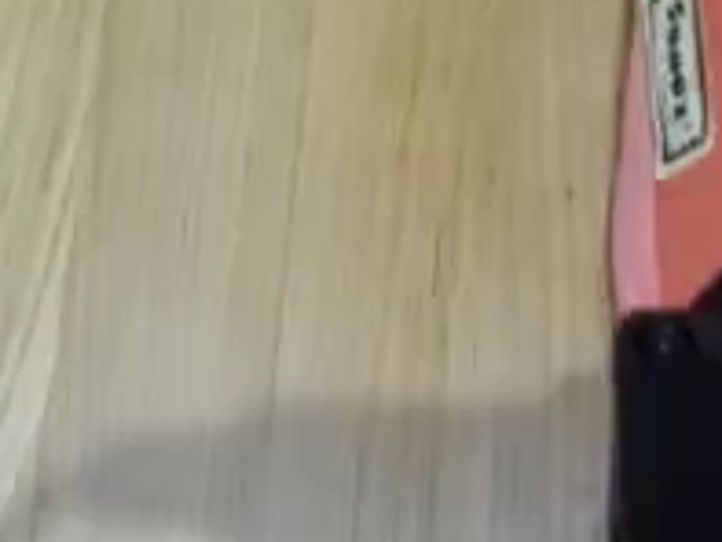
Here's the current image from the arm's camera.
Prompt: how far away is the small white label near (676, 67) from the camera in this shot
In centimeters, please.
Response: I'd estimate 20.9 centimeters.

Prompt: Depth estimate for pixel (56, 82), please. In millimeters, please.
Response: It's roughly 303 millimeters from the lens.

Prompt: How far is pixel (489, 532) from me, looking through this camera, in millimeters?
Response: Maybe 265 millimeters.

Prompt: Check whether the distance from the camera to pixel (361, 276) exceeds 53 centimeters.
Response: No

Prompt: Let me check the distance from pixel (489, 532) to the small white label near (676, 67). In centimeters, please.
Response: Around 10.4 centimeters.

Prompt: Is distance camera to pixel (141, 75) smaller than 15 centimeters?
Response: No

